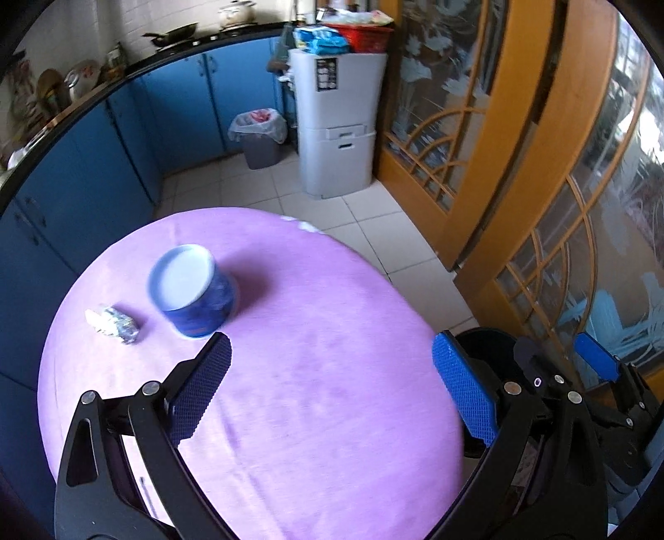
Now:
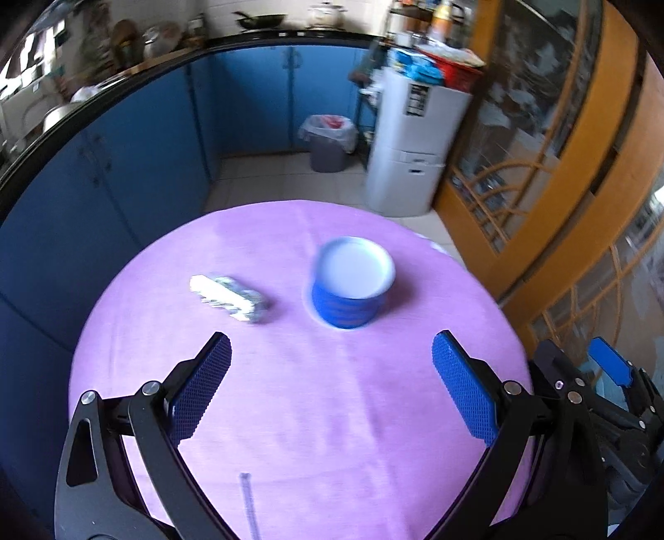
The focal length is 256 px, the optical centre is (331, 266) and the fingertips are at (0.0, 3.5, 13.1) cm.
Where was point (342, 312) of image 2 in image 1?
[181, 323]
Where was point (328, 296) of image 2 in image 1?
[163, 311]
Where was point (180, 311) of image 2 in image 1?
[88, 342]
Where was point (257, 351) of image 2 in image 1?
[134, 368]
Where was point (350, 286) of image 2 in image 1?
[175, 297]
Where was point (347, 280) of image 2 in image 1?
[176, 291]
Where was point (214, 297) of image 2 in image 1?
[99, 326]
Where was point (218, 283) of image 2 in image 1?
[102, 313]
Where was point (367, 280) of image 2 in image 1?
[193, 286]
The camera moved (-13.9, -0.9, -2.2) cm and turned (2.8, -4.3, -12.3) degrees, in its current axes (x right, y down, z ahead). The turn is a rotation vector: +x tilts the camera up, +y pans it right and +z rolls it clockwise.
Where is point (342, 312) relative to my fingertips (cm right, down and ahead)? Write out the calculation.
Match in image 1: (181, 323)
Lens distortion: too large to triangulate
Estimated depth: about 22.0 cm
Right of the camera = (x - centre x) * depth / focal length = (342 - 331) * 22.0 / 256 = 0.9 cm
Down from the camera = (y - centre y) * depth / focal length = (312 - 266) * 22.0 / 256 = 4.0 cm
From the fingertips = (right, down, depth) - fingertips = (0.9, 4.0, 22.0) - (0.0, 3.5, 13.1) = (0.9, 0.5, 8.9) cm
If I closed now, would that point be between the fingertips? no
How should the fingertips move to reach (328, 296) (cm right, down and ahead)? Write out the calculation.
Match in image 1: (163, 311)
Lens distortion: too large to triangulate
Estimated depth: about 21.3 cm
Right of the camera = (x - centre x) * depth / focal length = (328 - 331) * 21.3 / 256 = -0.2 cm
Down from the camera = (y - centre y) * depth / focal length = (296 - 266) * 21.3 / 256 = 2.5 cm
From the fingertips = (right, down, depth) - fingertips = (-0.2, 2.5, 21.3) - (0.0, 3.5, 13.1) = (-0.2, -1.0, 8.2) cm
If I closed now, would that point be between the fingertips? no
